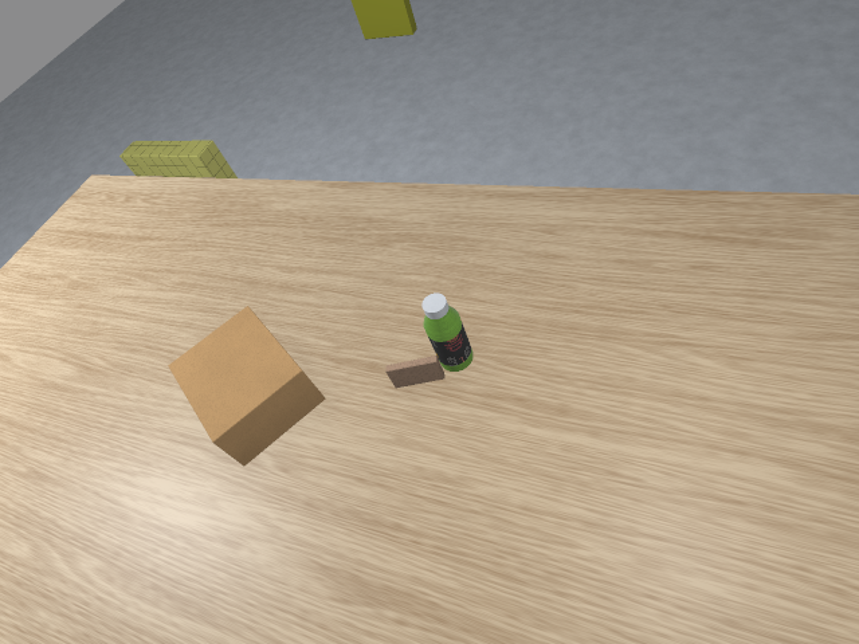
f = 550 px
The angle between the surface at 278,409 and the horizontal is 90°.
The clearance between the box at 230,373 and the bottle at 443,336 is 6.6 inches.
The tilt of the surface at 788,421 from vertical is 90°.
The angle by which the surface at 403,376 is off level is 90°.
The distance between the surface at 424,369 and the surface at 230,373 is 10.3 inches.
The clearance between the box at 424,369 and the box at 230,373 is 4.0 inches.
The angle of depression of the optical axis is 50°.
